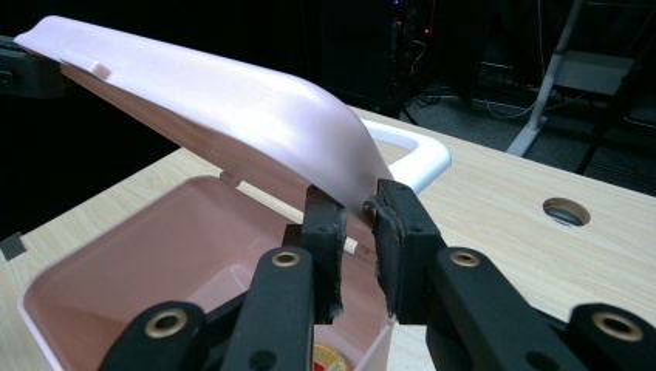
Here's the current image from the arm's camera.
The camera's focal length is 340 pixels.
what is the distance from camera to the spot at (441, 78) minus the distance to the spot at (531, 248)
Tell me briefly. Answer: The spot at (441, 78) is farther by 1.7 m.
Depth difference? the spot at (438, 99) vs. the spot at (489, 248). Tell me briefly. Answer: by 1.6 m
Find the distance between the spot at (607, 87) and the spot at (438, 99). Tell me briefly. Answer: Looks like 0.8 m.
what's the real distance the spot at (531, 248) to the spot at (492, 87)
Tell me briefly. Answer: 1.9 m or so.
